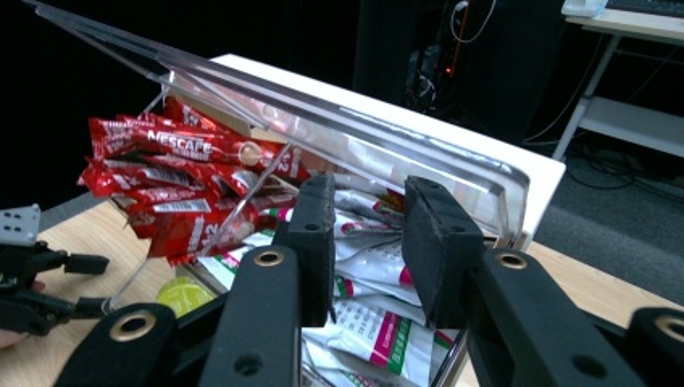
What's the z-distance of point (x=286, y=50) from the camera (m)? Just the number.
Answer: 1.65
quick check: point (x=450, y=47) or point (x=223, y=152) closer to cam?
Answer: point (x=223, y=152)
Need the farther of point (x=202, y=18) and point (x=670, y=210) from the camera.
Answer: point (x=670, y=210)
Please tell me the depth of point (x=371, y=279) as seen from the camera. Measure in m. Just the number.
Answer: 0.17
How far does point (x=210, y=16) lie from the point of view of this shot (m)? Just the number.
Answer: 1.34
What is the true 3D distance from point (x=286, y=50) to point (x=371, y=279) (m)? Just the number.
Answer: 1.67
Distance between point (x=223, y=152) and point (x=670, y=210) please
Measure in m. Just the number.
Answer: 1.99
